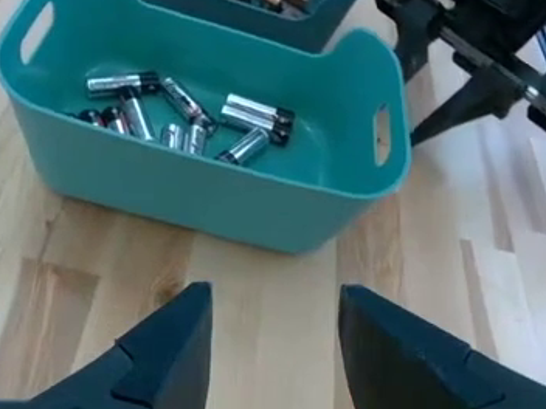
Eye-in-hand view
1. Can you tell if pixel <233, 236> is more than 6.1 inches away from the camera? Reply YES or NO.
YES.
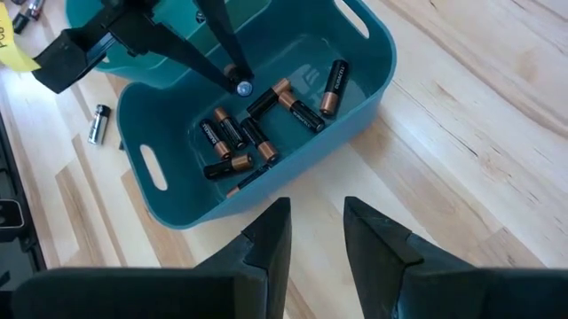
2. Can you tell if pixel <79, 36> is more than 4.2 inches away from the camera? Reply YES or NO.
YES.
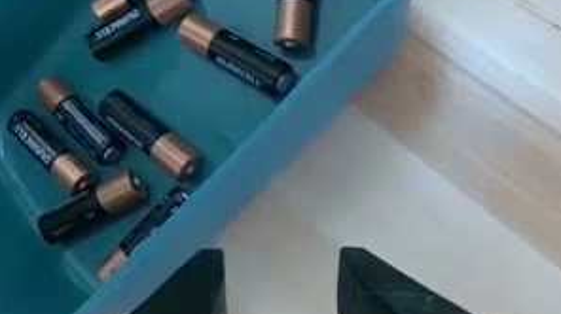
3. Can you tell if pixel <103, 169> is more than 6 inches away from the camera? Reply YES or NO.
YES.
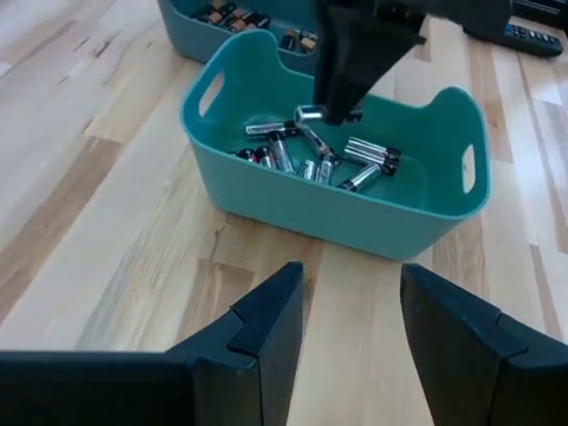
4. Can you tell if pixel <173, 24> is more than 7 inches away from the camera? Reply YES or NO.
YES.
